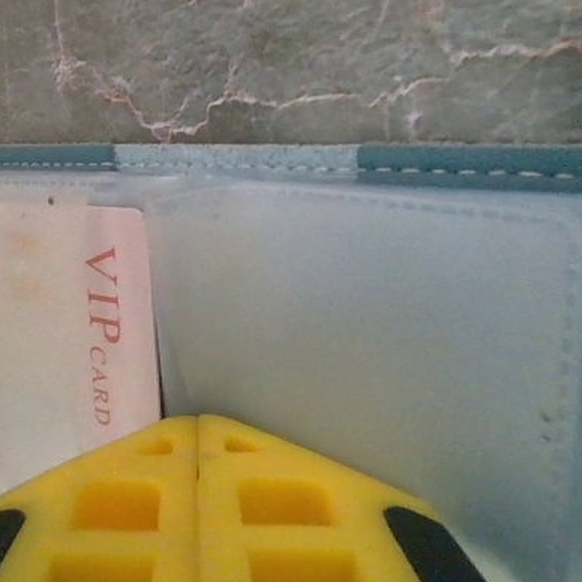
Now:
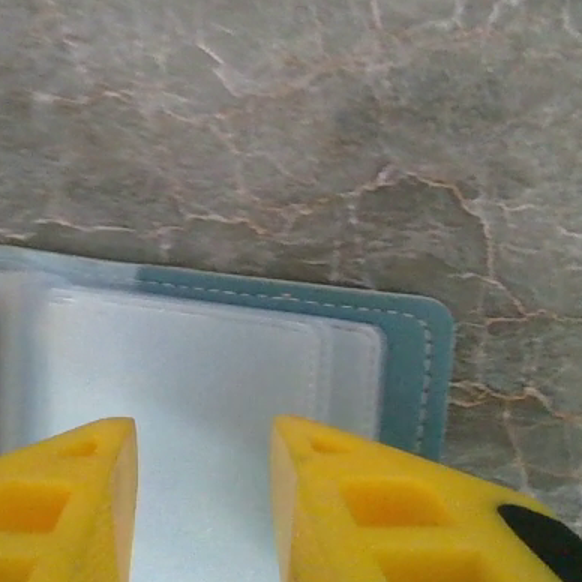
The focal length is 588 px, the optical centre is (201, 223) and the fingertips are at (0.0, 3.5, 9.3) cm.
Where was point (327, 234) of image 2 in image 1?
out of view
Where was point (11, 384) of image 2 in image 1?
[170, 325]
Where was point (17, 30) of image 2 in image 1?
out of view
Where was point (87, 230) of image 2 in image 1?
[284, 105]
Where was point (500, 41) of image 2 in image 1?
out of view
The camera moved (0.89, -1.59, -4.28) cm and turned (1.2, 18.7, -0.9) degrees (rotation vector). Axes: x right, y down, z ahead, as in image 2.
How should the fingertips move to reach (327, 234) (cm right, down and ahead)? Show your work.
Match in image 1: out of view, so can't triangulate
Depth by eye ≈ 10.7 cm
Right of the camera = (x − centre x) × depth / focal length = (327 − 201) × 10.7 / 588 = 2.3 cm
Down from the camera = (y − centre y) × depth / focal length = (234 − 223) × 10.7 / 588 = 0.2 cm
From the fingertips = (right, down, depth) − fingertips = (2.3, 0.2, 10.7) − (0.0, 3.5, 9.3) = (2.3, -3.3, 1.4) cm
Between the fingers? no
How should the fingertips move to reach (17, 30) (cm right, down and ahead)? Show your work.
Match in image 1: out of view, so can't triangulate
Depth by eye ≈ 12.2 cm
Right of the camera = (x − centre x) × depth / focal length = (17 − 201) × 12.2 / 588 = -3.8 cm
Down from the camera = (y − centre y) × depth / focal length = (30 − 223) × 12.2 / 588 = -4.0 cm
From the fingertips = (right, down, depth) − fingertips = (-3.8, -4.0, 12.2) − (0.0, 3.5, 9.3) = (-3.8, -7.5, 2.9) cm
Between the fingers? no
